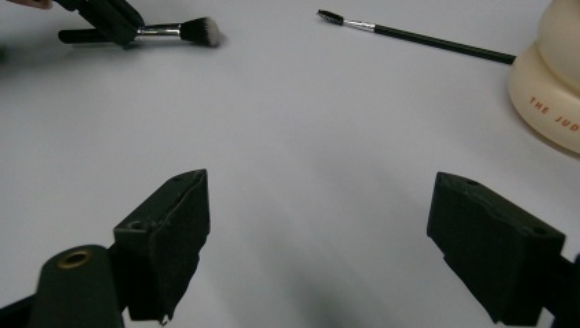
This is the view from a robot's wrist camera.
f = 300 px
<question>Not the pixel distance, the real one: how far is the spot at x=471, y=47 from the spot at x=174, y=15 (cm)?</question>
<answer>Looks like 28.8 cm.</answer>
<question>Depth to the spot at x=164, y=286, please. Give it in cm.</question>
<answer>Close to 6.6 cm.</answer>
<question>Which has more distance from the camera: the spot at x=183, y=230 or the spot at x=28, y=29?</question>
<answer>The spot at x=28, y=29.</answer>
<question>Is the distance from the camera to the spot at x=471, y=47 greater than the distance to the spot at x=56, y=205? Reply YES or NO.</question>
<answer>YES</answer>
<question>Give me the range from the camera to the spot at x=174, y=15. Give it in cm.</question>
<answer>31.9 cm from the camera.</answer>
<question>The spot at x=164, y=286 is how far from the spot at x=28, y=29 (cm)?</question>
<answer>It comes to 41.2 cm.</answer>
<question>Tell me the distance from the viewpoint to the spot at x=279, y=145. Give it in cm.</question>
<answer>The depth is 19.2 cm.</answer>
